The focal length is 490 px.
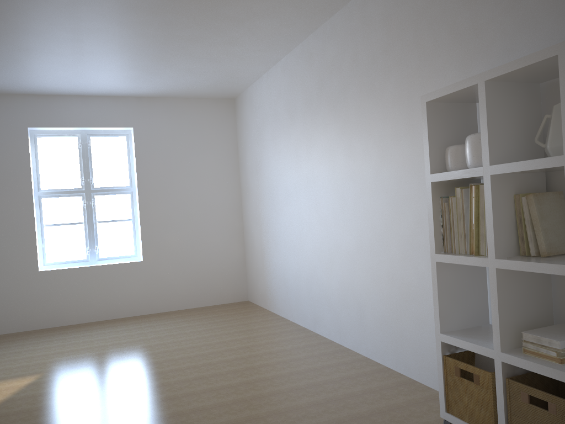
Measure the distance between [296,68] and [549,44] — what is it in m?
2.86

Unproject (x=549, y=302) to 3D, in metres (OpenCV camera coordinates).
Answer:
(1.24, 0.38, 2.26)

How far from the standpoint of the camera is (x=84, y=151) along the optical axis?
6215 mm

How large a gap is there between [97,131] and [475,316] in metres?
5.27

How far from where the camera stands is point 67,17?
146 inches

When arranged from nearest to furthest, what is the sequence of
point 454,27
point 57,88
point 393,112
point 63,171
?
point 454,27 → point 393,112 → point 57,88 → point 63,171

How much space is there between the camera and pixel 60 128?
598cm

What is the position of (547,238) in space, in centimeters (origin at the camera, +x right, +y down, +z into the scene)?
(112, 8, 207)

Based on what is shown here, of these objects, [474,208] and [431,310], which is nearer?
[474,208]

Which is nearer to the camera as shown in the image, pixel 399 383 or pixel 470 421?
pixel 470 421

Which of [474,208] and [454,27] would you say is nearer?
[474,208]

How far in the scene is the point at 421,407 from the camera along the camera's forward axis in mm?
2893

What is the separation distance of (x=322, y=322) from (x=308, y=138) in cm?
175

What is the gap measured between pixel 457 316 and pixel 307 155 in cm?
250

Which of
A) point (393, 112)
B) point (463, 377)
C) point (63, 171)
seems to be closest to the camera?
point (463, 377)

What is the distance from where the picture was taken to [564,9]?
2.14 m

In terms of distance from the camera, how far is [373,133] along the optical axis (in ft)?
11.8

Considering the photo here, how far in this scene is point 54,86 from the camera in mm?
5529

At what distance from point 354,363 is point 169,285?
3325 millimetres

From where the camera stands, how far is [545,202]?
2.12m

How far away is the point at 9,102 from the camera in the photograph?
5727 mm

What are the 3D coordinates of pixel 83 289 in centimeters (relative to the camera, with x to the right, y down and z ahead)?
(-245, 86, 601)

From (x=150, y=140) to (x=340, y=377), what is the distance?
163 inches
